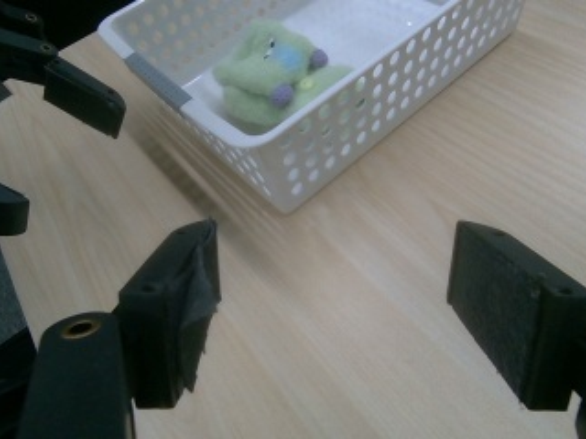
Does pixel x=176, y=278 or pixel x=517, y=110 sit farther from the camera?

pixel x=517, y=110

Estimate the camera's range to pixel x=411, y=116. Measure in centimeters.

30.7cm

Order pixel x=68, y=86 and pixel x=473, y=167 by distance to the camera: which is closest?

pixel x=68, y=86

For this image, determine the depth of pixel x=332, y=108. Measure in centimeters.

22.7cm

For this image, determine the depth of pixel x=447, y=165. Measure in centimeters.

27.8cm

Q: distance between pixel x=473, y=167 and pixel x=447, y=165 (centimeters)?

1.7cm

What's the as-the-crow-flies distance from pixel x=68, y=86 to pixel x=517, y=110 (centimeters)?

29.5cm

